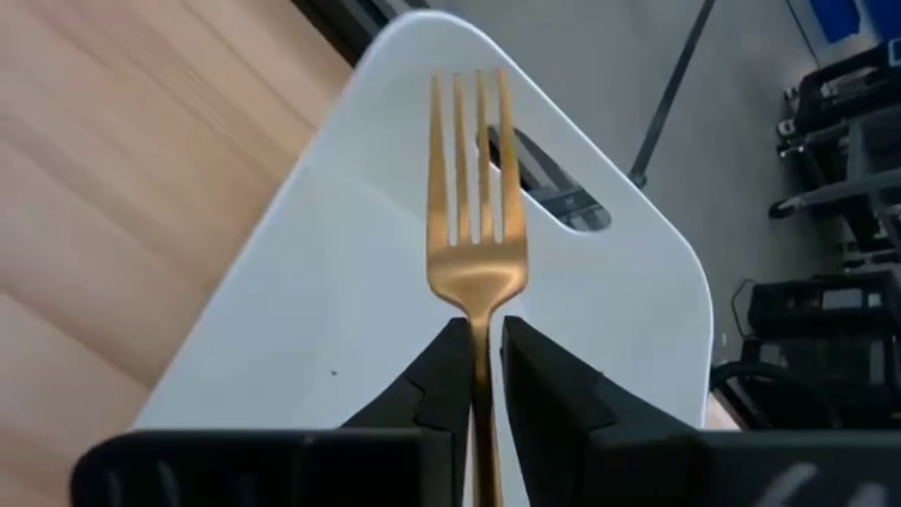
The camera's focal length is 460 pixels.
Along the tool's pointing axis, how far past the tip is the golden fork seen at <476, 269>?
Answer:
Approx. 0.2 in.
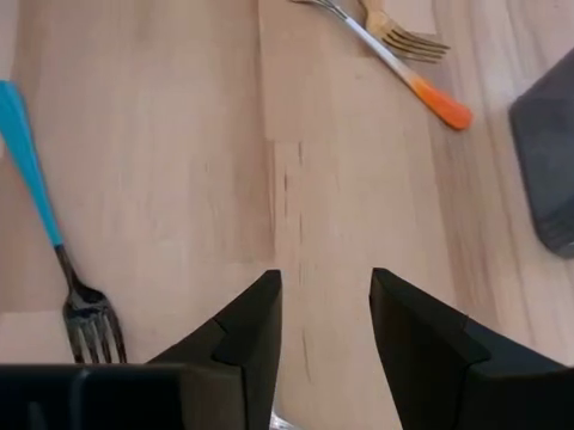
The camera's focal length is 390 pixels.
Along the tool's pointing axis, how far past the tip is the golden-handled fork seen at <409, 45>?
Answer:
Approx. 8.1 in.
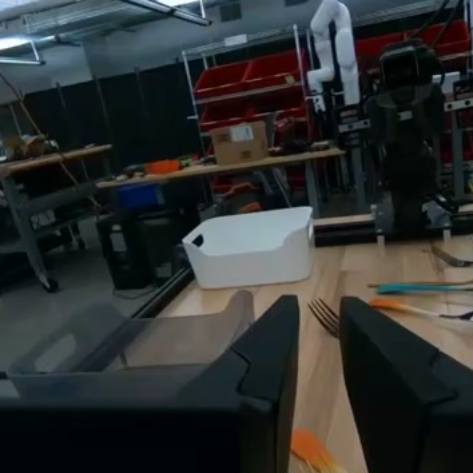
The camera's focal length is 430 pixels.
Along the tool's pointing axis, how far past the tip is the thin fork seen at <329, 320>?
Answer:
Approx. 14.2 in.
